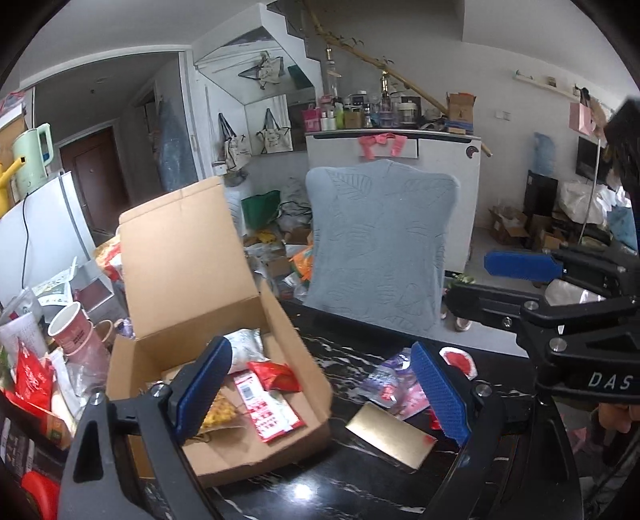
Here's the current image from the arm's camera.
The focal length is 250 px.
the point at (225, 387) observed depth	32.8 centimetres
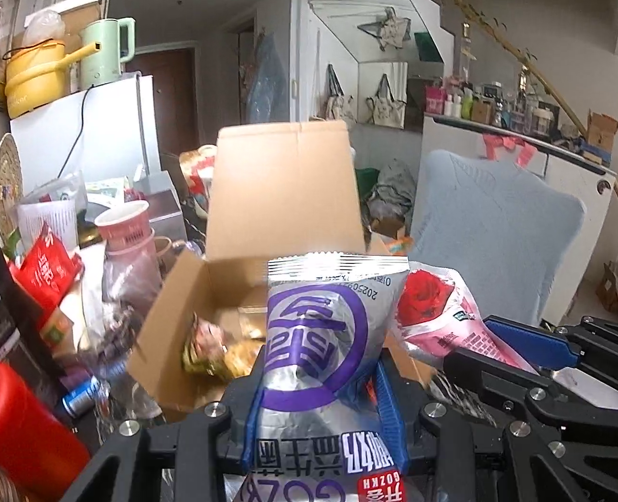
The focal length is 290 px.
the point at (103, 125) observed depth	68.3 centimetres
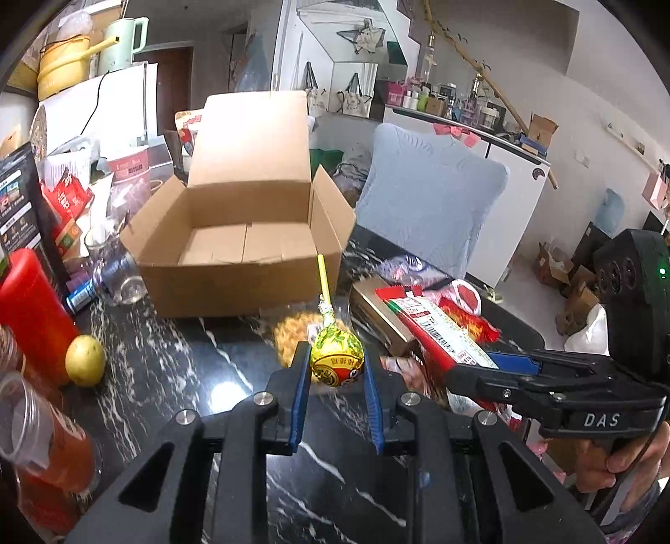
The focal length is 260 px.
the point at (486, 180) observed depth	58.6 centimetres
